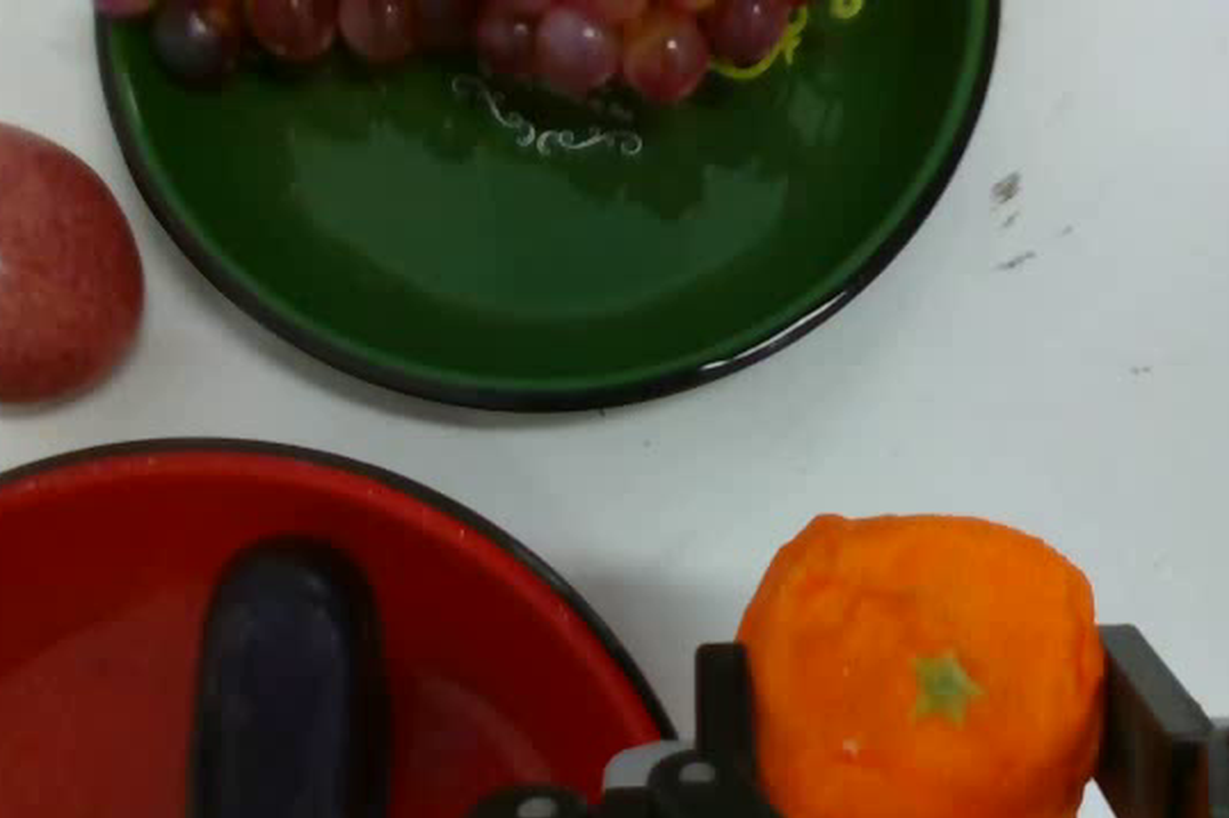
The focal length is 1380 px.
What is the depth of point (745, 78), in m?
0.360
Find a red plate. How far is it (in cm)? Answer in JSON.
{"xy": [103, 570], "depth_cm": 32.7}
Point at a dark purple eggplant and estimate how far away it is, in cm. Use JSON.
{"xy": [288, 778], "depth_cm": 29.0}
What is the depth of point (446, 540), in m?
0.306
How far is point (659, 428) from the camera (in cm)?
35.0
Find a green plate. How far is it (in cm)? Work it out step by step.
Pixel: (560, 254)
Edges: (157, 215), (936, 201)
Size in pixels = √((936 - 157)² + (215 - 201)²) = 779 px
Real size ≈ 18.3 cm
Depth = focal length × real size / size in pixels = 1380 × 18.3 / 779 = 32.4 cm
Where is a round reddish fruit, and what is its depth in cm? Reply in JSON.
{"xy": [46, 263], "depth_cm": 30.8}
